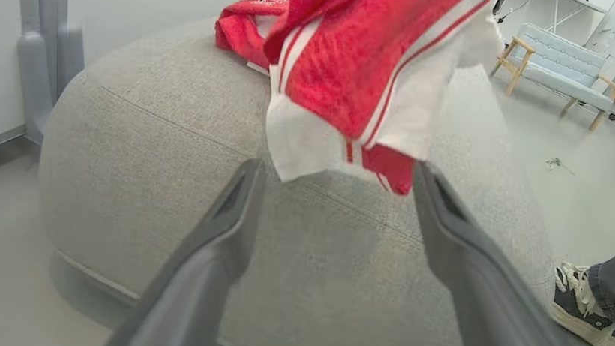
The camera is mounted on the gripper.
**Does the camera see the shoe @ (587, 321) from a shorter distance than the seat @ (163, 141)?**
no

**depth from camera for point (573, 7)
Reply in plain English.**
The distance from the camera to point (573, 7) is 3.196 metres.

**How far do you reckon the seat @ (163, 141) is from the shoe @ (587, 321)? Reply in plain English.**
The straight-line distance between the seat @ (163, 141) and the shoe @ (587, 321) is 0.902 metres.

**Point (574, 49): less than 4.1 metres from camera?**
yes

**Need depth of point (532, 127) from the camera. Reply in plain English.**
In this image, the depth of point (532, 127) is roughly 1.976 metres.

**Give me the depth of point (140, 111). Reply in plain English.**
The z-distance from the camera to point (140, 111) is 0.340 metres.

